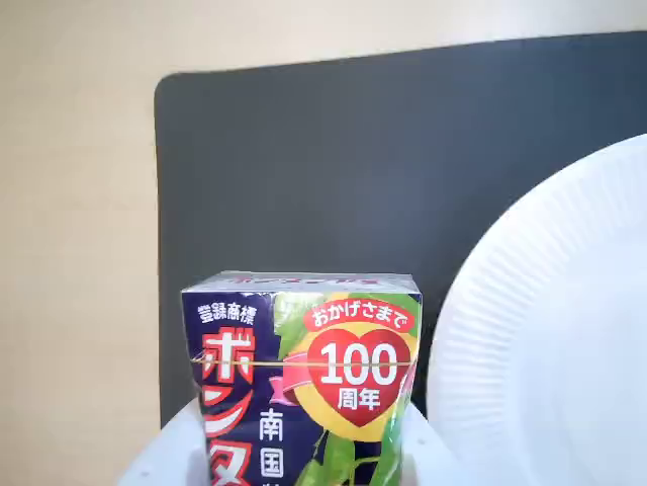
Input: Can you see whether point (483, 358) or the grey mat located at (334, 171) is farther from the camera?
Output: The grey mat located at (334, 171).
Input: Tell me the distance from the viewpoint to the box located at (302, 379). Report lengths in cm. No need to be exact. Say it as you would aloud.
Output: Ten centimetres.
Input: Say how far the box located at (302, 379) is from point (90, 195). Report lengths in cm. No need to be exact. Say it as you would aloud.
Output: Seventeen centimetres.
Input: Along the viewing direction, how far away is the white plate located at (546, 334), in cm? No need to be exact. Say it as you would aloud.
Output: Fifteen centimetres.
